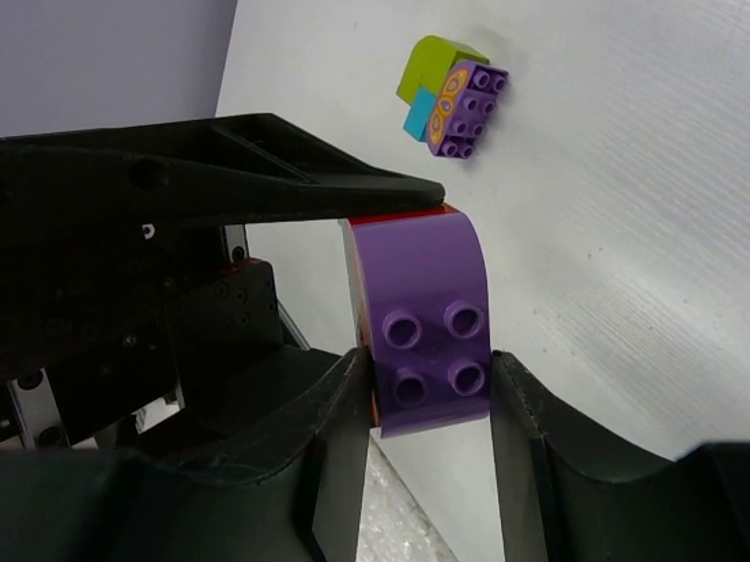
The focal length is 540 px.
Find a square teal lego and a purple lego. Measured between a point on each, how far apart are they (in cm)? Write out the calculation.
Square teal lego: pixel (422, 106), depth ~ 35.1 cm
Purple lego: pixel (473, 86), depth ~ 32.7 cm
Offset across the image ~ 3.1 cm
Depth offset = 35.1 - 32.7 = 2.4 cm
Straight-line distance = sqrt(offset across the image**2 + depth offset**2) = sqrt(3.1**2 + 2.4**2) = 3.9 cm
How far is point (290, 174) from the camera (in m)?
0.161
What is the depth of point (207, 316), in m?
0.191
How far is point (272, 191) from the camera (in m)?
0.148
